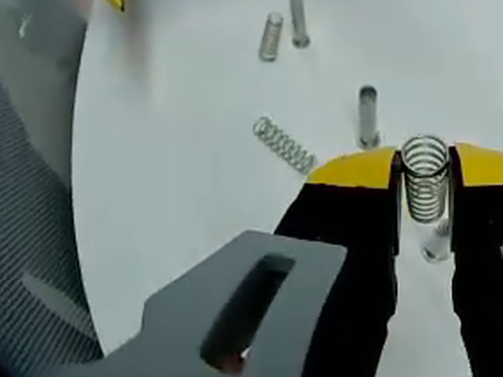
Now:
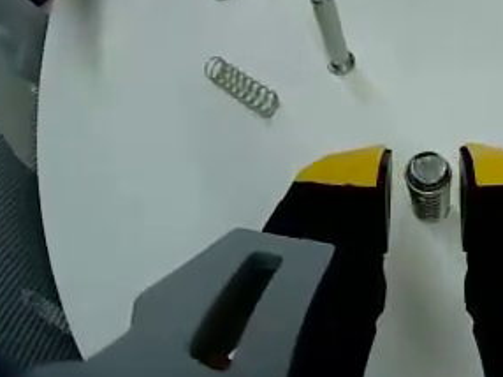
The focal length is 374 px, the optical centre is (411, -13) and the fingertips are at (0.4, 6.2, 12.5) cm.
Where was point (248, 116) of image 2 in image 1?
[287, 171]
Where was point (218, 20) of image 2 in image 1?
[263, 79]
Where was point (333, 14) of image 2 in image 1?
[372, 111]
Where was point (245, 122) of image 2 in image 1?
[284, 175]
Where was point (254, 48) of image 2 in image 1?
[293, 111]
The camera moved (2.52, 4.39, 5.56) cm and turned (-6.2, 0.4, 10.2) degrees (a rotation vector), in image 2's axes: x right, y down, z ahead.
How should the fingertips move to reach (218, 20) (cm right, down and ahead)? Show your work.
Match in image 1: (263, 79)
Lens distortion: too large to triangulate
Depth by eye: about 24.5 cm
Right of the camera: about -14.0 cm
Down from the camera: about 2.4 cm
From the fingertips = (right, down, depth) - fingertips = (-14.0, 2.4, 24.5) - (0.4, 6.2, 12.5) = (-14.4, -3.8, 12.0) cm
If I closed now, would that point be between the fingertips? no
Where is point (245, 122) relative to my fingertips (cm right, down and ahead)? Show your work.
Match in image 1: (284, 175)
Lens distortion: too large to triangulate
Depth by eye: about 18.4 cm
Right of the camera: about -9.3 cm
Down from the camera: about 7.5 cm
From the fingertips = (right, down, depth) - fingertips = (-9.3, 7.5, 18.4) - (0.4, 6.2, 12.5) = (-9.7, 1.3, 5.9) cm
If I closed now, would that point be between the fingertips? no
